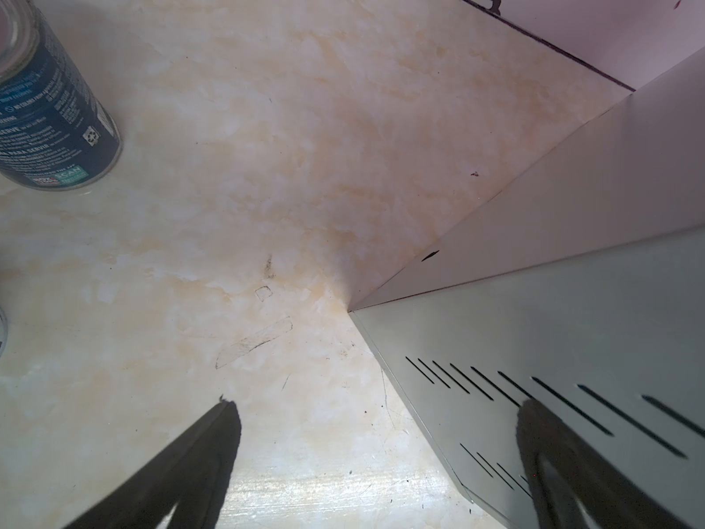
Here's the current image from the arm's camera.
does the spot at pixel 458,445 sit further than 50 centimetres away from the lens
Answer: no
does the tall blue can at pixel 25,105 sit further than 40 centimetres away from the lens
Answer: no
does the spot at pixel 104,54 sit further than 20 centimetres away from the lens
Answer: yes
does the spot at pixel 320,322 sit further than 60 centimetres away from the lens
Answer: no
does the spot at pixel 110,87 sit further than 42 centimetres away from the lens
Answer: no
does the spot at pixel 366,420 sit further than 15 centimetres away from the lens
Answer: yes
I'm checking: the spot at pixel 413,251 further than 80 centimetres from the camera?
Answer: no
